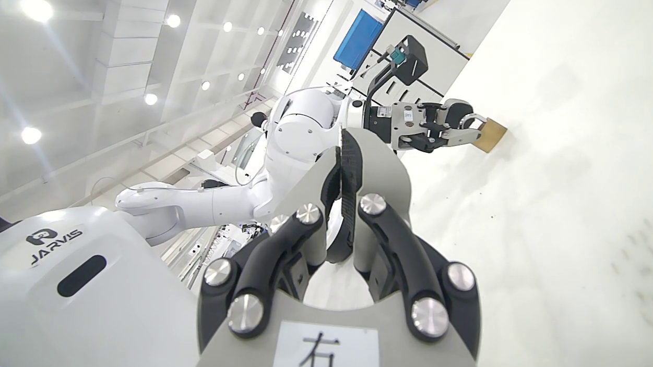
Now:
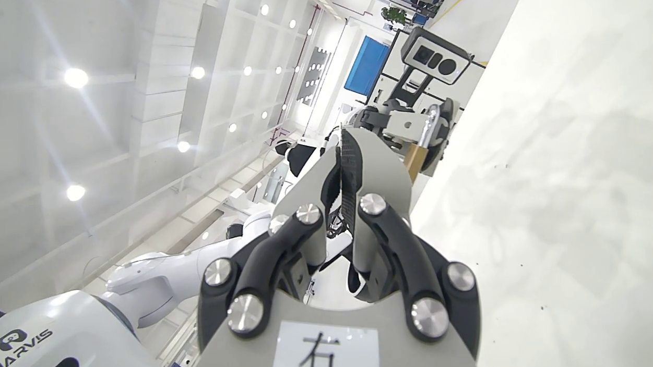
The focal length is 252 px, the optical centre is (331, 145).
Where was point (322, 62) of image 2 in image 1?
[307, 30]
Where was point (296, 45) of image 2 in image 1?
[283, 6]
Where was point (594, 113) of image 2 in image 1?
[549, 94]
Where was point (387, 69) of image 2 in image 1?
[377, 45]
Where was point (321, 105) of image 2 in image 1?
[301, 74]
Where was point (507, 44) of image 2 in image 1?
[493, 36]
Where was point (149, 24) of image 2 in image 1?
out of view
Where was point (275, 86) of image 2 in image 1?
[256, 47]
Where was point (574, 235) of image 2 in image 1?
[522, 174]
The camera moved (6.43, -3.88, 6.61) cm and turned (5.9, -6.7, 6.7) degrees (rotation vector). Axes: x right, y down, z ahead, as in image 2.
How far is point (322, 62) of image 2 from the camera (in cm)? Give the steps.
Match in image 1: (307, 30)
Lens distortion: small
With the camera's turn undone = (307, 30) rotated by (-5.9, 6.7, -6.7) degrees = (326, 62)
Disparity in x = 326 - 322 = 4 px, too small to triangulate
Depth by eye ≈ 629.9 cm
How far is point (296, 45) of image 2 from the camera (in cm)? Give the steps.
Match in image 1: (283, 6)
Lens distortion: small
With the camera's turn undone = (283, 6) rotated by (-5.9, 6.7, -6.7) degrees = (301, 45)
Disparity in x = 301 - 296 = 5 px, too small to triangulate
Depth by eye ≈ 628.3 cm
